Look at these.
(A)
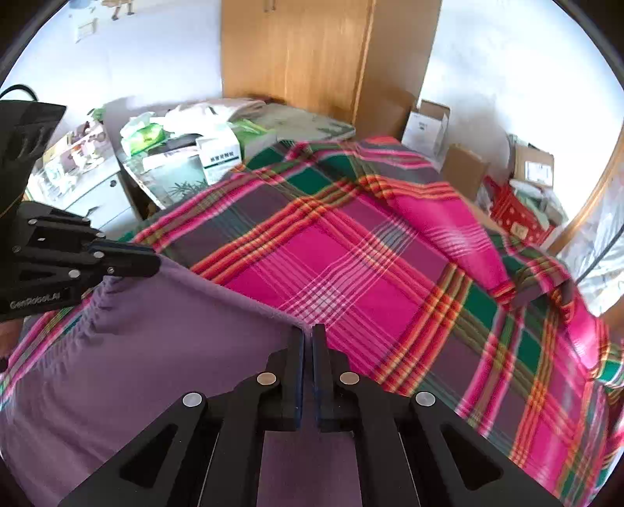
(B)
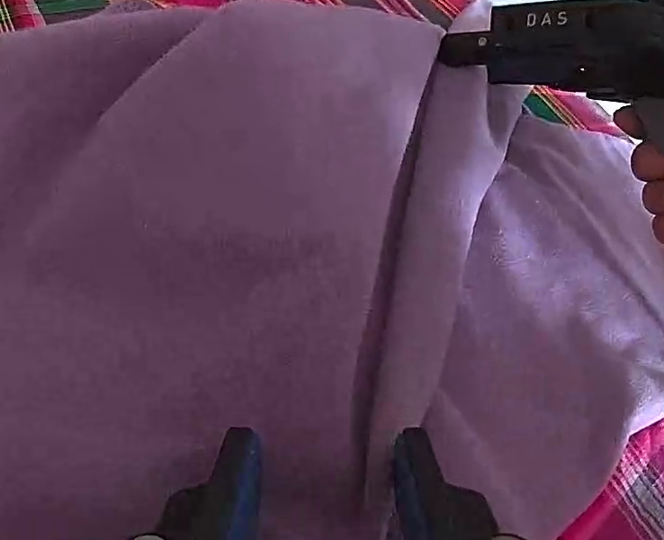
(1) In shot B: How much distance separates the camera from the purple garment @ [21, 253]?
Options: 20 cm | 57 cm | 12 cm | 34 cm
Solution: 12 cm
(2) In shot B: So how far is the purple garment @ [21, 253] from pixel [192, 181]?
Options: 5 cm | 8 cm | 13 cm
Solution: 5 cm
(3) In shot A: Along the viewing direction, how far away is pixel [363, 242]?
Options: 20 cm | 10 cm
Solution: 20 cm
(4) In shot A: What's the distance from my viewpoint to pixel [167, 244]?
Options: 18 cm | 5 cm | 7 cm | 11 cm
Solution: 18 cm
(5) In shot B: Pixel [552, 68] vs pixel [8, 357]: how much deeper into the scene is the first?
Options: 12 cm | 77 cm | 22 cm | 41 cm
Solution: 12 cm
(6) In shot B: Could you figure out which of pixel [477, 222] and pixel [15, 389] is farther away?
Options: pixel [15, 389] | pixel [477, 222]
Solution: pixel [477, 222]
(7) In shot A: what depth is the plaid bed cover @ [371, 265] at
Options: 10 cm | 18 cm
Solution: 18 cm
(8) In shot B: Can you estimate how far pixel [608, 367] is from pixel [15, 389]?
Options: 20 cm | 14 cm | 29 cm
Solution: 20 cm
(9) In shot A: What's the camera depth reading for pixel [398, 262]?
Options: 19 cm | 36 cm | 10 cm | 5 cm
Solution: 19 cm
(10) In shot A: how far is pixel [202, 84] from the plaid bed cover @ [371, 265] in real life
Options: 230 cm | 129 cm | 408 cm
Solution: 129 cm
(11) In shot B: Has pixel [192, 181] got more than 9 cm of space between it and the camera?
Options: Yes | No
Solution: Yes
